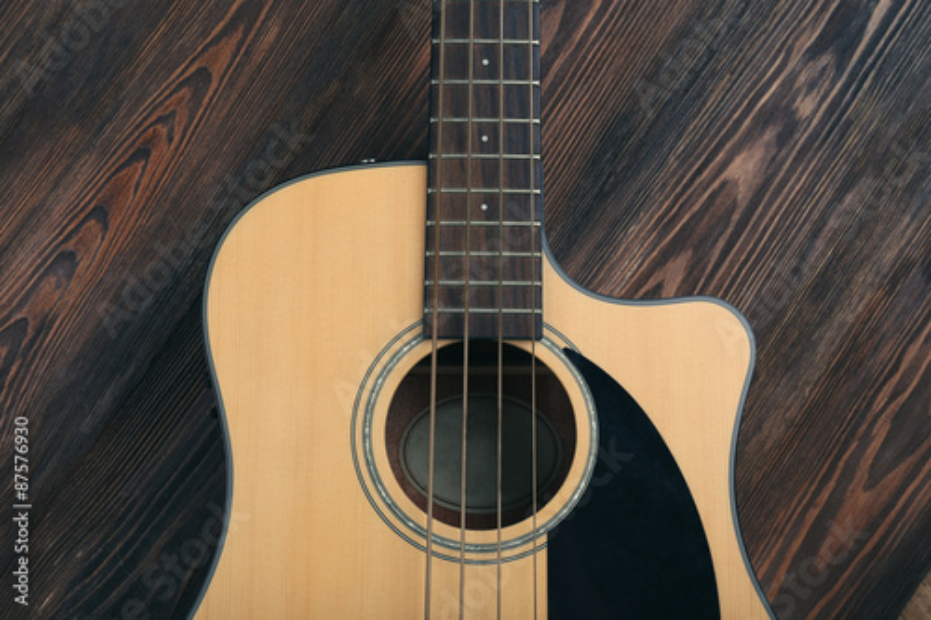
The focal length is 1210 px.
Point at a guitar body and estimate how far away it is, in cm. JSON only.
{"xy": [343, 382], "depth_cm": 61.7}
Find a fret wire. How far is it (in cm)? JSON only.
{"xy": [483, 310], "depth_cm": 62.4}
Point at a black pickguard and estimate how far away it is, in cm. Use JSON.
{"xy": [630, 525], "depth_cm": 60.9}
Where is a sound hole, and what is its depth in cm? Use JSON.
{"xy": [481, 434], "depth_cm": 66.8}
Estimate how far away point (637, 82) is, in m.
0.789
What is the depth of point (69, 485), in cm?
76.6
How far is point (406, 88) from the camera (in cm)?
78.2
